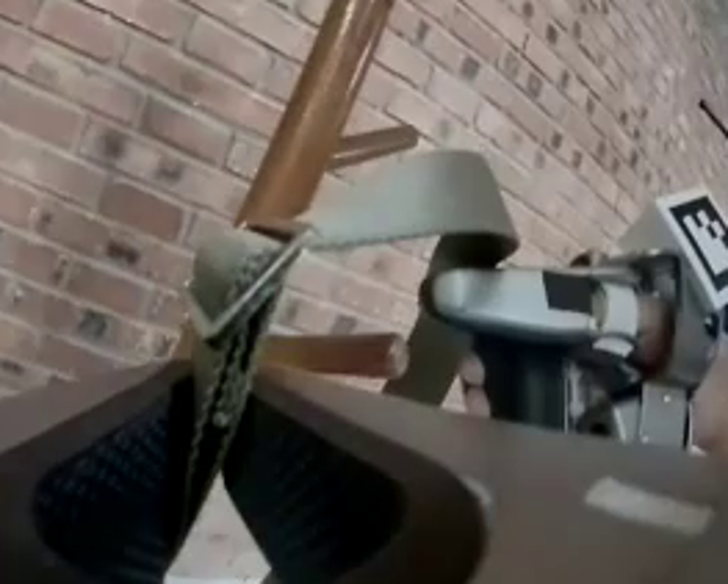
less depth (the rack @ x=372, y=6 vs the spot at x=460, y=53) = rack @ x=372, y=6
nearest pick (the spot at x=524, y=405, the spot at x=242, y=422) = spot at x=242, y=422
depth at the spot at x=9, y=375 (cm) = 44.7
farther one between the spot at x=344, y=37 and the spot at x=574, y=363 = spot at x=574, y=363
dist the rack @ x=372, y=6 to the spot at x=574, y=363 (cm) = 21.6
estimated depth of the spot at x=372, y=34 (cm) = 19.0
